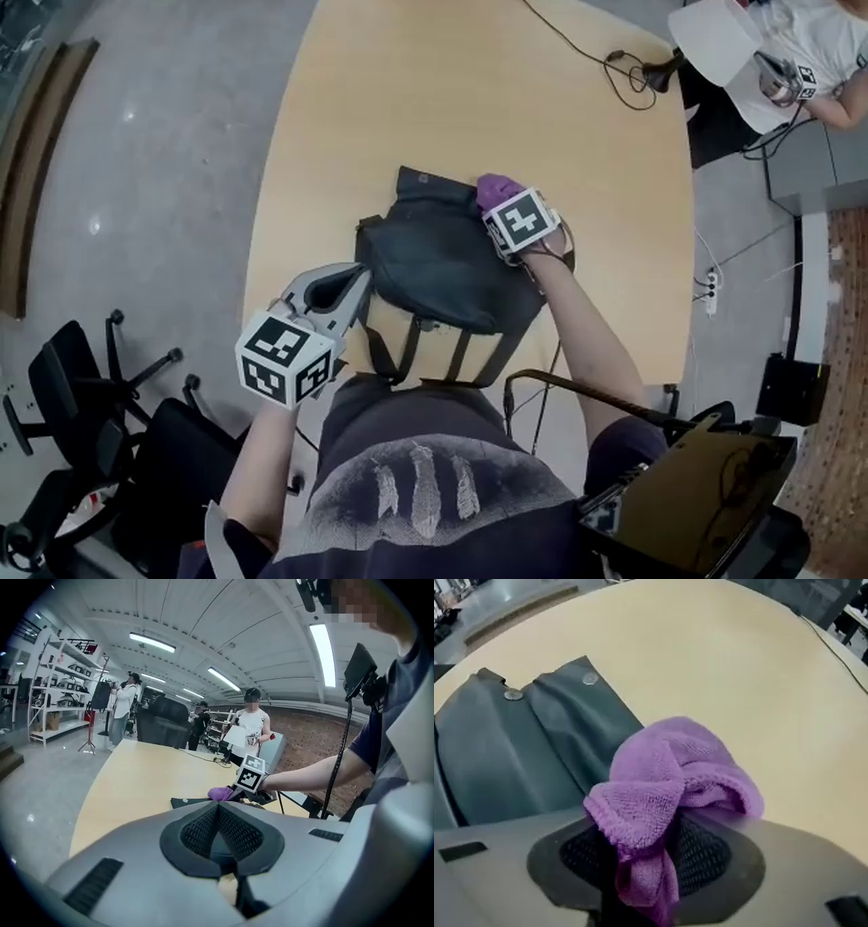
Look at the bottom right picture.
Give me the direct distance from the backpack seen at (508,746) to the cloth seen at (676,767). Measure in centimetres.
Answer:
12.5
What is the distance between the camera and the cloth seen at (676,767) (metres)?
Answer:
0.086
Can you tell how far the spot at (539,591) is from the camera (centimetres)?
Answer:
159.8
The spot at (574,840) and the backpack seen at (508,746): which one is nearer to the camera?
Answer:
spot at (574,840)
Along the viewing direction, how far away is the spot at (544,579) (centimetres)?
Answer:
180.7
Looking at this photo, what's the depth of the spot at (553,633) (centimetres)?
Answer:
22.5
